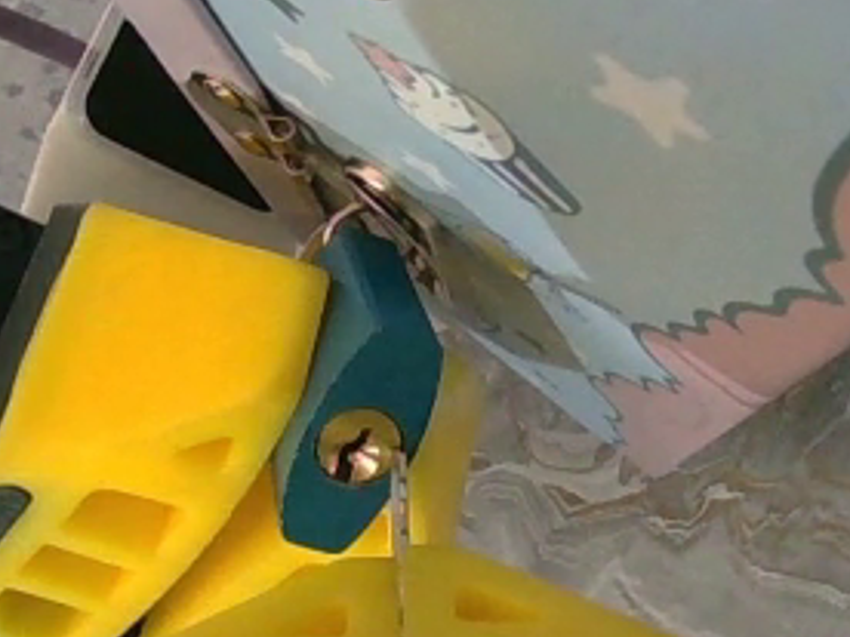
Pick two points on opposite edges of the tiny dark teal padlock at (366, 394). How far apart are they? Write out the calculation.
Actual size ≈ 1.3 cm
Opposite edges: (308, 381), (431, 409)
Apparent size = sqrt((431 - 308)^2 + (409 - 381)^2) = 126 px
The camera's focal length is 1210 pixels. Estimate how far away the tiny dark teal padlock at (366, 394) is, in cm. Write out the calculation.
Distance = focal length * actual size / apparent size = 1210 * 1.3 / 126 = 12.5 cm
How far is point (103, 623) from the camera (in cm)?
13.9
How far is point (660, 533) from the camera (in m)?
0.263
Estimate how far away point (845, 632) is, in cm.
20.8
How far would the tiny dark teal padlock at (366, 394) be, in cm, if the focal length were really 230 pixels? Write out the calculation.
Distance = focal length * actual size / apparent size = 230 * 1.3 / 126 = 2.4 cm
